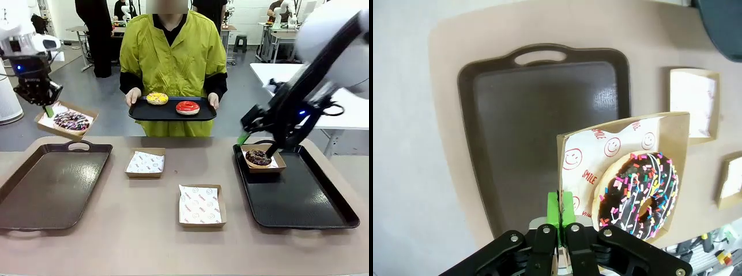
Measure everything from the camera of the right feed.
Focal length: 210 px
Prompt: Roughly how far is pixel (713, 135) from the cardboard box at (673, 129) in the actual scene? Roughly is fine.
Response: 29 centimeters.

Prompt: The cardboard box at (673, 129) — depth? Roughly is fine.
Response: 18 centimeters.

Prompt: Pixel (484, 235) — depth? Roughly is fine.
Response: 43 centimeters.

